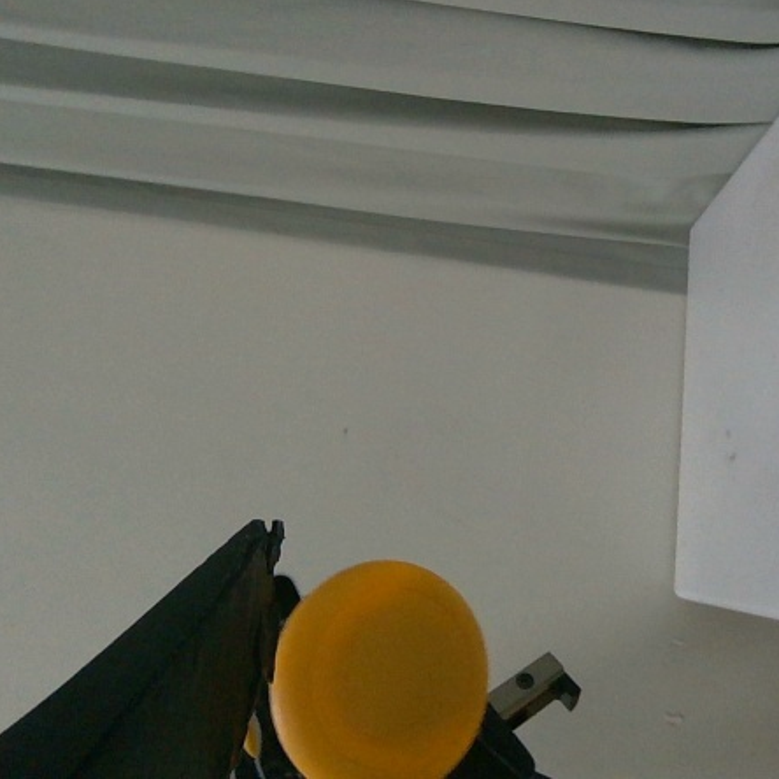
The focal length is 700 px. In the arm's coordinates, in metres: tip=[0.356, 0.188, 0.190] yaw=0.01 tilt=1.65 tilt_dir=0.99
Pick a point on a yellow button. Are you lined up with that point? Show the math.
Yellow button: pixel (381, 665)
Spot straight below the gripper: right of the picture
Error right in the picture ≈ -0.028 m
Error up in the picture ≈ 0.012 m
Picture right, in the arm's axes = (cos(yaw), sin(yaw)) = (cos(0.01), sin(0.01)) = (1.000, 0.010)
Picture up, in the arm's axes = (-sin(yaw), cos(yaw)) = (-0.010, 1.000)
Move = error right × picture right + error up × picture up = -0.028 × (1.000, 0.010) + 0.012 × (-0.010, 1.000) = (-0.028, 0.012) m
Goal = tip + move = (0.356, 0.188) + (-0.028, 0.012) = (0.328, 0.200) m
Distance to move = √((-0.028)² + 0.012²) = 0.030 m
Lined up (within 0.02 m)? 0.030 ≥ 0.02, so no
